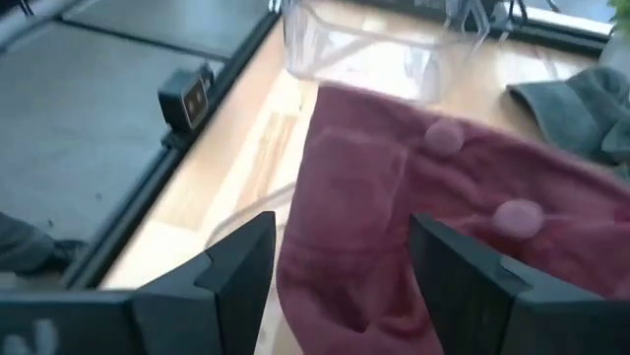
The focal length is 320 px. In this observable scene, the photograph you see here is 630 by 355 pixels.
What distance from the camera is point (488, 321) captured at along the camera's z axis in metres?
0.066

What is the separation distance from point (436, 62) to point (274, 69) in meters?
0.227

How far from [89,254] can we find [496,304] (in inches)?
11.58

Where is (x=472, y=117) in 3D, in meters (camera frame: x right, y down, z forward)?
(0.218, -0.082, 0.436)

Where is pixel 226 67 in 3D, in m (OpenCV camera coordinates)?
(-0.121, -0.153, 0.444)

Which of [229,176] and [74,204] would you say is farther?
[74,204]

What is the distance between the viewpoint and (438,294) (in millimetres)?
86

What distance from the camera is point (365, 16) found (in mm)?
608

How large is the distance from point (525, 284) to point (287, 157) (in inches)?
11.97

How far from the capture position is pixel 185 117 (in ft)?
1.087

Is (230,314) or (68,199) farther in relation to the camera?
(68,199)

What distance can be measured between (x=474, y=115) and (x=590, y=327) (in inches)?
17.69

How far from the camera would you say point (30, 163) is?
4.596ft

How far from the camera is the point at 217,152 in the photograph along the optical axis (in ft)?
1.147

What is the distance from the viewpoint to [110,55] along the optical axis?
199.1cm

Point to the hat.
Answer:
(393,196)

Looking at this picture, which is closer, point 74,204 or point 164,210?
point 164,210

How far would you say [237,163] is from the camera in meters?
0.342
